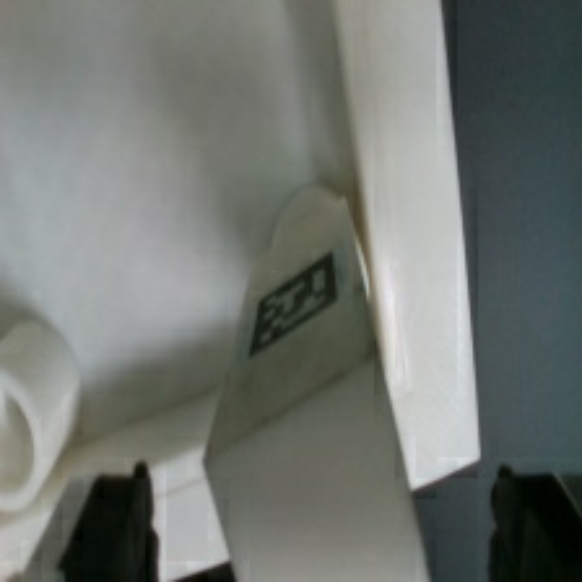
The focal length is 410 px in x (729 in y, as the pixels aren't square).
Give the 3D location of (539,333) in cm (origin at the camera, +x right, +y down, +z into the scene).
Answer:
(9.4, 1.0, 15.9)

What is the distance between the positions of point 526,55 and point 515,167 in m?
0.021

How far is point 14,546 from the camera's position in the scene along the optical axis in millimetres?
152

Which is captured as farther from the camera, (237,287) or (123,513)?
(237,287)

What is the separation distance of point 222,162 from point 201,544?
7.7 centimetres

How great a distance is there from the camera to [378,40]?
0.375 ft

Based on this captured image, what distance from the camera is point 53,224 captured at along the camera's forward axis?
0.501 feet

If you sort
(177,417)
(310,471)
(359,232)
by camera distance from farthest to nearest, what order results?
1. (177,417)
2. (359,232)
3. (310,471)

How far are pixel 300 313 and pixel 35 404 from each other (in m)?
0.108

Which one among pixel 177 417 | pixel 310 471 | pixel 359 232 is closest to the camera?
pixel 310 471

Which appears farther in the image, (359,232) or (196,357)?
(196,357)

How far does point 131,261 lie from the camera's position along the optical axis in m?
0.154

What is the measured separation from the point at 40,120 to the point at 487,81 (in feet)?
0.514

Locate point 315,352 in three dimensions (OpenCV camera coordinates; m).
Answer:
(0.004, 0.007, 0.073)

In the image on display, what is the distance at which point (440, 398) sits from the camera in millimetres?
134

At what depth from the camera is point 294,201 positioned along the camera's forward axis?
14.6 cm

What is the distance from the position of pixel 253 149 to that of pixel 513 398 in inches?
4.56

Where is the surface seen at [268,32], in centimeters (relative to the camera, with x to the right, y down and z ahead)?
(-0.9, -4.8, 13.8)

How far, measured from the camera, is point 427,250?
0.410 ft

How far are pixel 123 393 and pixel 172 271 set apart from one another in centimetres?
3.6

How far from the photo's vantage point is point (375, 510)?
0.223 feet

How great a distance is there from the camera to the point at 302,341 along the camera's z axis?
78mm

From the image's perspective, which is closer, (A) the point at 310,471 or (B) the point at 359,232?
(A) the point at 310,471
